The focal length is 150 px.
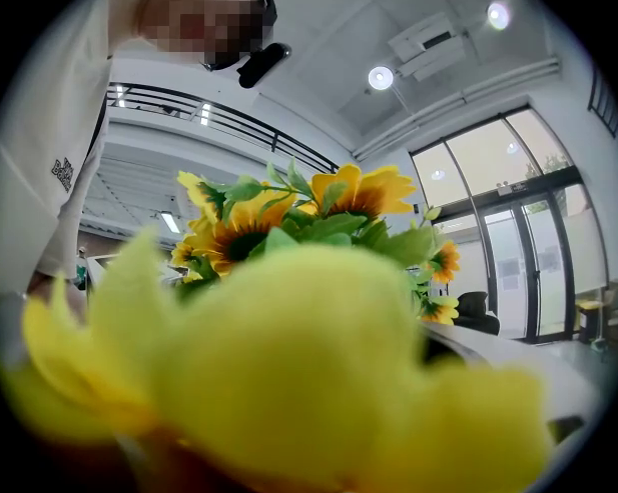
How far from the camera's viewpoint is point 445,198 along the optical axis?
7.130ft

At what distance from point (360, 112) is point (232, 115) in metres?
2.905

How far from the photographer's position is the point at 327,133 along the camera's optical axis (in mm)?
2850

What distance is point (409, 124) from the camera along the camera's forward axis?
234.2 cm

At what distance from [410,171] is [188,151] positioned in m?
3.631

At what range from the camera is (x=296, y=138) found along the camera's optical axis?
231.4 centimetres

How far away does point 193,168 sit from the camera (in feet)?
4.269

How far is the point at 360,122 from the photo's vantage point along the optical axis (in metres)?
3.054

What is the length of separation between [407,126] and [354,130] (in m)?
1.284

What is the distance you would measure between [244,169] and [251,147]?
271 mm

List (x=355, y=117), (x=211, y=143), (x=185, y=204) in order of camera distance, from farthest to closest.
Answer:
1. (x=355, y=117)
2. (x=185, y=204)
3. (x=211, y=143)

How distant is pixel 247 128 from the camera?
1772 mm

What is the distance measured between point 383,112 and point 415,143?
3.628ft

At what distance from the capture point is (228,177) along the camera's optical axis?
1.510 meters

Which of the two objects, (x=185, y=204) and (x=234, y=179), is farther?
(x=185, y=204)

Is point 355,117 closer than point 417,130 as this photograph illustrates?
No

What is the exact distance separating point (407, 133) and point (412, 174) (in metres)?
0.965

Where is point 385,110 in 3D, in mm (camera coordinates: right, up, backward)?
(1798, 3228, -2609)

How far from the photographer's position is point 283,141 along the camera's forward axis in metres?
2.067

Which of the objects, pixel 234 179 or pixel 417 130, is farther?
pixel 417 130

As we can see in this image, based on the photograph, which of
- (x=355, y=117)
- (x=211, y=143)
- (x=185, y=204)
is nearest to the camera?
(x=211, y=143)

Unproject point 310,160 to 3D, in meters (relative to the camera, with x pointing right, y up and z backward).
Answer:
(0.014, 1.434, -2.311)

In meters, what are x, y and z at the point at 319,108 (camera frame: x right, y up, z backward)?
(0.206, 2.955, -2.549)
